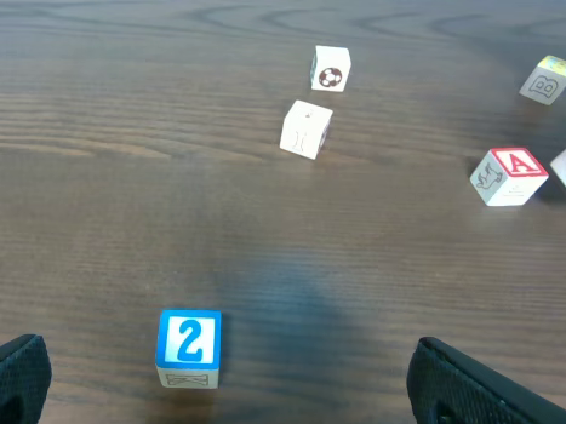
### With y pointing up, when moving the mouse from the block @ (189, 326) to the cube @ (550, 78), is the vertical offset positive or negative?
A: negative B: positive
B

### If this photo were rotated 180 degrees, which would then sit nearer the top edge, the block @ (189, 326) or the cube @ (550, 78)?
A: the cube B: the block
B

### To put a marker next to the block @ (189, 326) on the side nearest the cube @ (550, 78), should it go on the right or left of the block @ (189, 326) in the photo?
A: left B: right
B

### Project the centers of the cube @ (550, 78) and the block @ (189, 326) onto the image's horizontal axis. Which end of the resulting interval, left or right, comes from the cube @ (550, 78)?
A: left B: right
B

